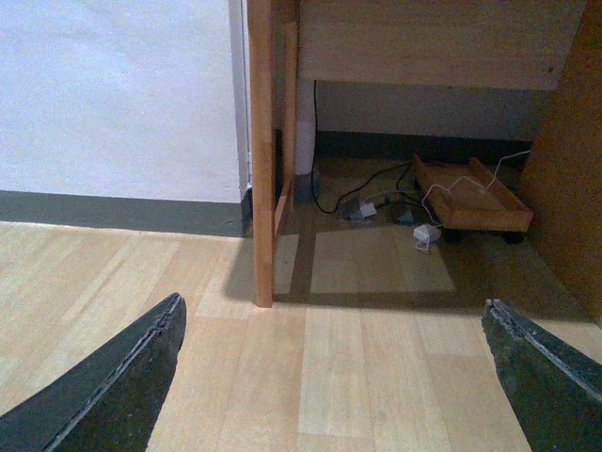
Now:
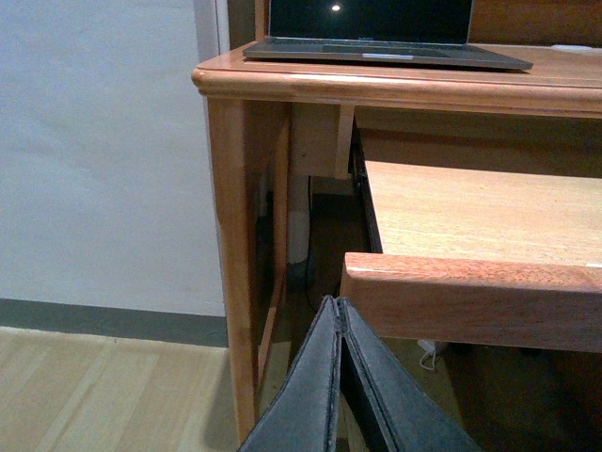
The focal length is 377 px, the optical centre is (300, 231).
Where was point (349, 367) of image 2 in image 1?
on the gripper
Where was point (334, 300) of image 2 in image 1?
on the gripper
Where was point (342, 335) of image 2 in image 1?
on the gripper
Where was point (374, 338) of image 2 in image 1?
on the gripper
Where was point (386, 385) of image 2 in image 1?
on the gripper
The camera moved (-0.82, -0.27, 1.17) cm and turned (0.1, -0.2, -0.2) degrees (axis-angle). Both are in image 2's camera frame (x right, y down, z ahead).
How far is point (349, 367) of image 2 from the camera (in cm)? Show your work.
Same point in image 1: it moves with the camera, so can't triangulate
Depth ≈ 7.9 cm
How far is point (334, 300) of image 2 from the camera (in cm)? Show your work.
Same point in image 1: it moves with the camera, so can't triangulate
Depth ≈ 9.7 cm
